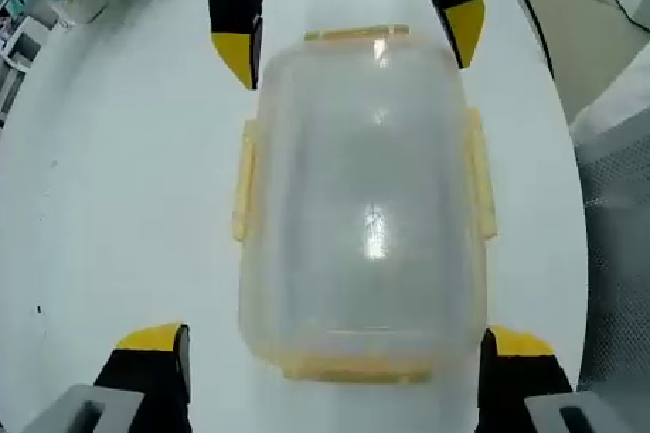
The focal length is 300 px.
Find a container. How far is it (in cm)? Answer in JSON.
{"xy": [363, 287], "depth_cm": 18.5}
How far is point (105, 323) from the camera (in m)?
0.205
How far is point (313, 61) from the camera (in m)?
0.245
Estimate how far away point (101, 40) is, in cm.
36.2
